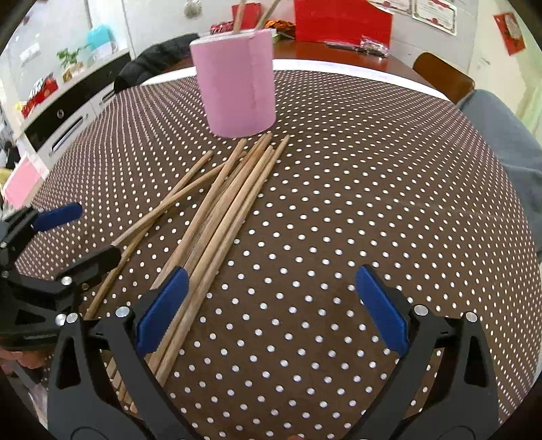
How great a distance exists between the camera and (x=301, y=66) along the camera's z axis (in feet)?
1.184

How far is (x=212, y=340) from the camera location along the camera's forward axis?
0.101 meters

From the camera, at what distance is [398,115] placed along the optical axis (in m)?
0.237

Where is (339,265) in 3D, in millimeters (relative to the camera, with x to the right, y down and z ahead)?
(43, 36, 126)

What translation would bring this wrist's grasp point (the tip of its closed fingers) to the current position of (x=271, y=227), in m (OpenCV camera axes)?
(-0.001, -0.023, 0.016)

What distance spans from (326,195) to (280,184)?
3.7 cm

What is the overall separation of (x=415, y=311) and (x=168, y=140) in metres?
0.269

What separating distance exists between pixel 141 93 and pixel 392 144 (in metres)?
0.504

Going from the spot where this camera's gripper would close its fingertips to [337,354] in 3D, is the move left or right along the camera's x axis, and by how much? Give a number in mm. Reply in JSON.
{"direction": "right", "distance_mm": 36}

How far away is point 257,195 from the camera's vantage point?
164 mm

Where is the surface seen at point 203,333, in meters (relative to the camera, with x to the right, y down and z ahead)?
(-0.040, 0.074, 0.103)

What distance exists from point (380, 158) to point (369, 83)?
241 mm

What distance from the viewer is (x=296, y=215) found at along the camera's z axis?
0.150m

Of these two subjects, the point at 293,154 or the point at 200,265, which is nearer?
the point at 200,265

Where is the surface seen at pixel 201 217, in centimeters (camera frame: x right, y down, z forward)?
(-5.1, 0.7, 14.6)

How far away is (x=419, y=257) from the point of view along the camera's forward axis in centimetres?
12.2

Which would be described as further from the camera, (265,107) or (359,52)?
(359,52)

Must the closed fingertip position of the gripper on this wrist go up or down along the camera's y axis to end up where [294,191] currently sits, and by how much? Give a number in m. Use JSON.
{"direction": "up", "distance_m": 0.050}

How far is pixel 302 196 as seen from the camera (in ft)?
0.524

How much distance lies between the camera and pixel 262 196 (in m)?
0.165

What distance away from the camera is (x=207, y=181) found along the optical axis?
17.6cm

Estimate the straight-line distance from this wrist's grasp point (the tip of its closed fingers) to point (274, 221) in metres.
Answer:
0.033

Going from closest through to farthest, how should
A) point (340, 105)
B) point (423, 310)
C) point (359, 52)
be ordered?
point (423, 310) → point (340, 105) → point (359, 52)

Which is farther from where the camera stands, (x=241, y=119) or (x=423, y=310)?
(x=241, y=119)

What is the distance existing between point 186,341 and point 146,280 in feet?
0.175

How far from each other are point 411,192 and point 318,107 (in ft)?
0.519

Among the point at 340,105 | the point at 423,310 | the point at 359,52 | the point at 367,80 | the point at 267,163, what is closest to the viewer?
the point at 423,310
